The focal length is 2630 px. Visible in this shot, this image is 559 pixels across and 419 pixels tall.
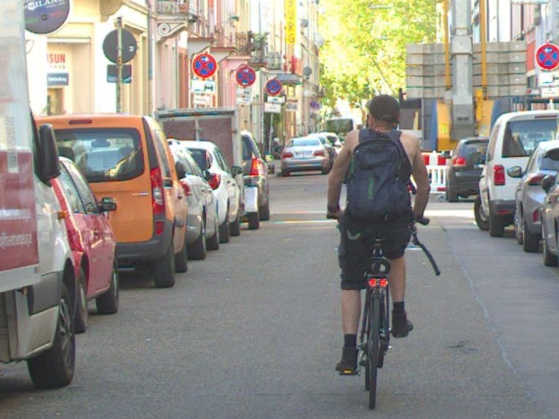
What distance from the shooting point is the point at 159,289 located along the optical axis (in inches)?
1041

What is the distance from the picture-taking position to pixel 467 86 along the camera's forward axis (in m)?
69.6

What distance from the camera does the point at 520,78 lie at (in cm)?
6941

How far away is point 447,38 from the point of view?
69.7m

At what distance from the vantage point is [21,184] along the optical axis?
1403cm

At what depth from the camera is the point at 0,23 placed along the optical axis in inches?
542

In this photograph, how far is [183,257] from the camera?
26866 mm

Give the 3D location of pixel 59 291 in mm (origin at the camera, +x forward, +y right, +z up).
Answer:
(15484, -1284, -478)

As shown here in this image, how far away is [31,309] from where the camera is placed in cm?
1547

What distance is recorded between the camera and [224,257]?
3233cm
